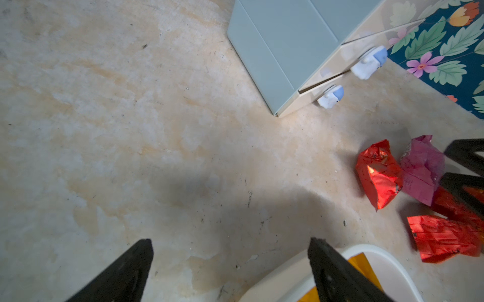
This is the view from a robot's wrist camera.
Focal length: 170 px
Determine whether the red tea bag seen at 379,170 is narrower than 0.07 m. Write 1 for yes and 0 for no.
1
